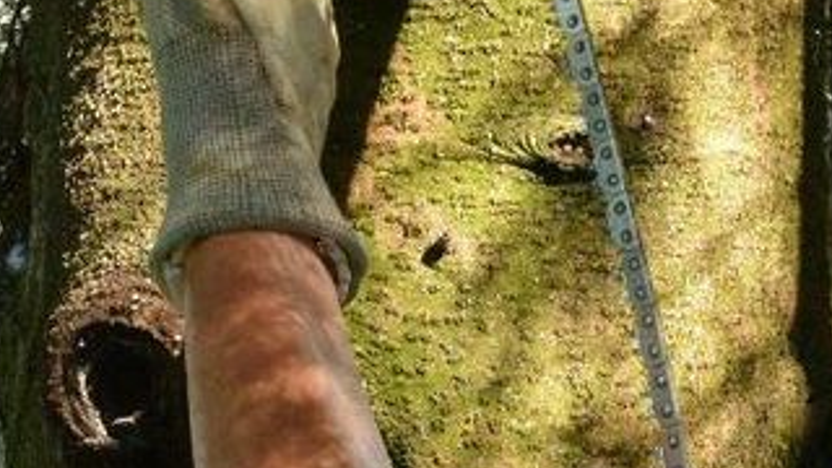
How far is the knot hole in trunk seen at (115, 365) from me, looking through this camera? I'd say 6.3 feet.
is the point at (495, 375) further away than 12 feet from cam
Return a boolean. False
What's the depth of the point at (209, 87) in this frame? Its depth is about 5.8 feet.
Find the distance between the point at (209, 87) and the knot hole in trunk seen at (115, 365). Around 0.7 feet, point to point.
